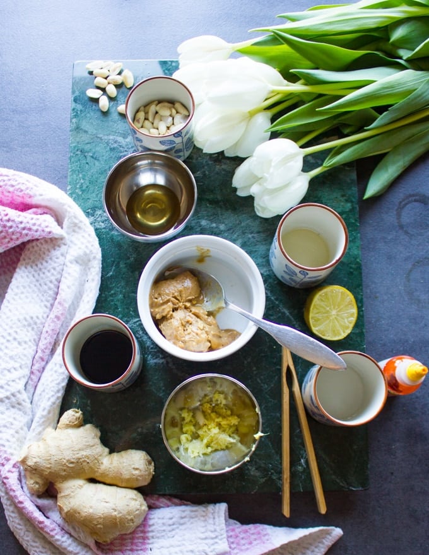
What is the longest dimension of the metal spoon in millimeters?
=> 173
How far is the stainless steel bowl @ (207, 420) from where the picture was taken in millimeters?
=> 689
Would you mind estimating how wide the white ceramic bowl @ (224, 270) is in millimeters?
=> 117
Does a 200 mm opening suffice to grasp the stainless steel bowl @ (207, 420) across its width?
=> Yes.
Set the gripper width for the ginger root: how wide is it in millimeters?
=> 85
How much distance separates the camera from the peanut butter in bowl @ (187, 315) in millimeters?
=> 687
